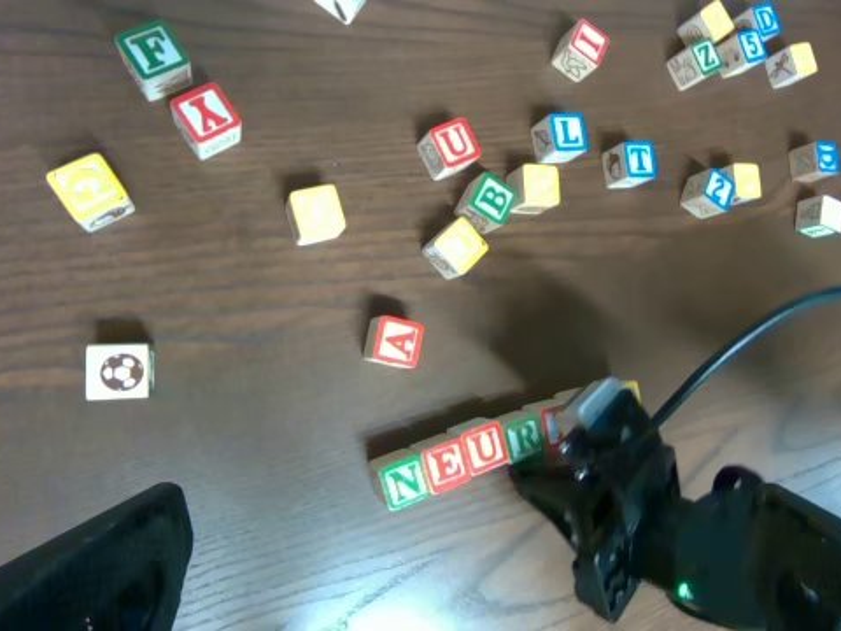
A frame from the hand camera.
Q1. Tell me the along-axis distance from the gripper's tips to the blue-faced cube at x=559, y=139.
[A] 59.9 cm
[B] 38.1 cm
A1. B

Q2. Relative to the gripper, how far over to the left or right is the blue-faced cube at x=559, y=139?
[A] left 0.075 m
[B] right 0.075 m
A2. B

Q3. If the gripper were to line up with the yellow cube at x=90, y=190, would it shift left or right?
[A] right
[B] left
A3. B

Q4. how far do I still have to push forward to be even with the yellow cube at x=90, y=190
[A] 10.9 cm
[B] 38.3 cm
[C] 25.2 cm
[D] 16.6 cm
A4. C

